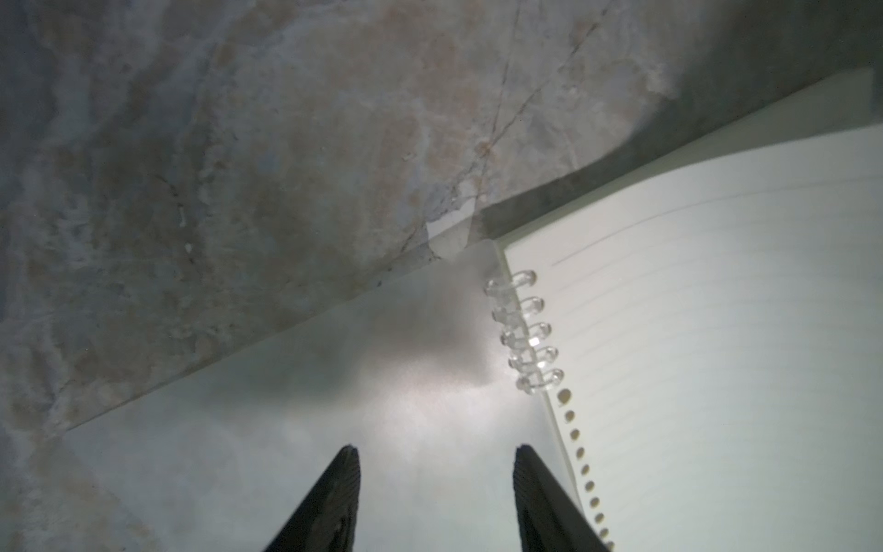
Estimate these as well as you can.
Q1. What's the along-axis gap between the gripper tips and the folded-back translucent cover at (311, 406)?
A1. around 2.3 cm

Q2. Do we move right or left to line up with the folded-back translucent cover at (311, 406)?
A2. left

